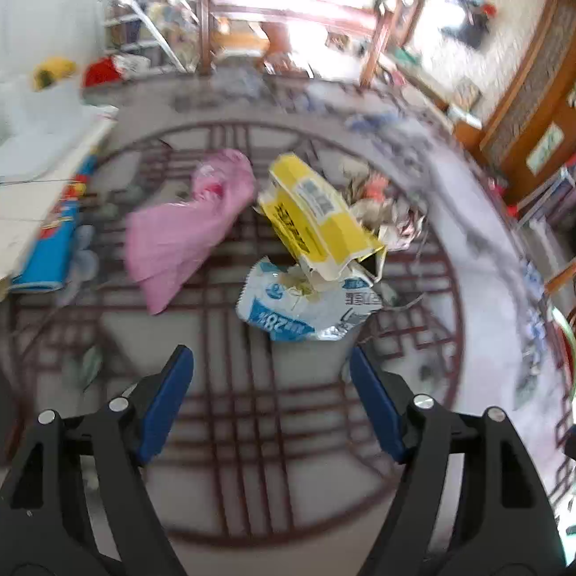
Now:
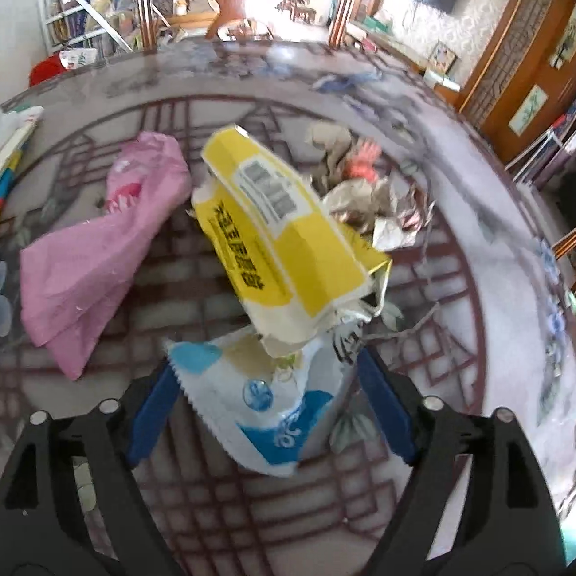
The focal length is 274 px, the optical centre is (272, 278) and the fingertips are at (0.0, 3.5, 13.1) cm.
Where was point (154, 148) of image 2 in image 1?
[231, 161]
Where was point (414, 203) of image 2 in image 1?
[408, 217]
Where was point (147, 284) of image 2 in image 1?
[219, 254]
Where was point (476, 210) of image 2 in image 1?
[465, 232]
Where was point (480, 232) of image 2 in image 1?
[467, 248]
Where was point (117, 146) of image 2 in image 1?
[195, 154]
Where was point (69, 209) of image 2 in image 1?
[153, 194]
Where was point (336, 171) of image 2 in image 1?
[357, 193]
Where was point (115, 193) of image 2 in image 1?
[201, 188]
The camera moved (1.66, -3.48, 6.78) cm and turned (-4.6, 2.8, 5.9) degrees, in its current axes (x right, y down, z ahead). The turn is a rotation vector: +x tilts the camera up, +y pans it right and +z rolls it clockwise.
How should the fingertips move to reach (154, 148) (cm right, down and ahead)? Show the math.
Same point in image 1: (231, 161)
Lens distortion: too large to triangulate
Estimated depth ≈ 14.3 cm
Right of the camera ≈ -7.3 cm
Down from the camera ≈ -8.0 cm
Offset = (right, down, depth) - fingertips = (-7.3, -8.0, 14.3) - (0.0, 3.5, 13.1) = (-7.3, -11.5, 1.2) cm
Would the fingertips close on that exact spot? no
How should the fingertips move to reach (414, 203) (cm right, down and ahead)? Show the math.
Same point in image 1: (408, 217)
Lens distortion: too large to triangulate
Estimated depth ≈ 13.9 cm
Right of the camera ≈ 8.2 cm
Down from the camera ≈ -4.4 cm
Offset = (right, down, depth) - fingertips = (8.2, -4.4, 13.9) - (0.0, 3.5, 13.1) = (8.2, -7.9, 0.8) cm
Would the fingertips close on that exact spot? no
